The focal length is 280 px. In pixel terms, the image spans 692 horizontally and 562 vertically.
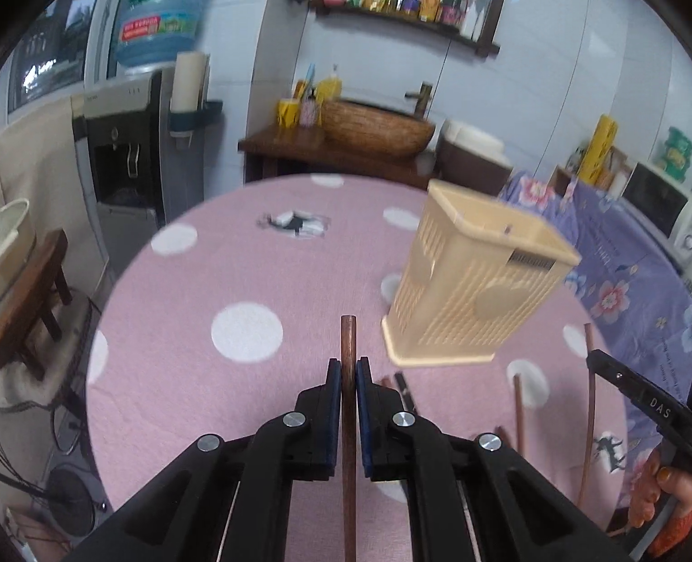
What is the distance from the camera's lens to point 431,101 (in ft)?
3.11

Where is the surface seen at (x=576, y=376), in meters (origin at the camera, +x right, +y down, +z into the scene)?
(0.334, 0.132, 0.281)

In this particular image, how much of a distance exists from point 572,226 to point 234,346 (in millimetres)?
1105

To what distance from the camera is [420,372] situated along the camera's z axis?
0.831ft

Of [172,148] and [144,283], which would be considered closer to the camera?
[144,283]

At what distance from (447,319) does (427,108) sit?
3.624 ft

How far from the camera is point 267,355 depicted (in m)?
0.24

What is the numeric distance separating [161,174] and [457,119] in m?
1.13

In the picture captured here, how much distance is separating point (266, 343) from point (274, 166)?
2.300ft

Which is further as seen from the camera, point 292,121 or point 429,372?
point 292,121

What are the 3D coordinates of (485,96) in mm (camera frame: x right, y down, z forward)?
(586, -797, 879)

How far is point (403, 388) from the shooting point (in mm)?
230

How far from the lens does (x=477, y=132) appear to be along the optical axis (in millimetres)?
615

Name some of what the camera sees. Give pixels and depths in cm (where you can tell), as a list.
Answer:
- brown chopstick (349, 340): 13.0 cm
- microwave (665, 209)
- basin (375, 123): 68.4 cm
- water dispenser (126, 173)
- cream perforated utensil holder (475, 281): 18.2 cm

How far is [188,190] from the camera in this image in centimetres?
80.2

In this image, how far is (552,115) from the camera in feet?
2.73

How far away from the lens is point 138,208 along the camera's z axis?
642 millimetres

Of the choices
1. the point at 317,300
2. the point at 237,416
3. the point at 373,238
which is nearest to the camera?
the point at 237,416
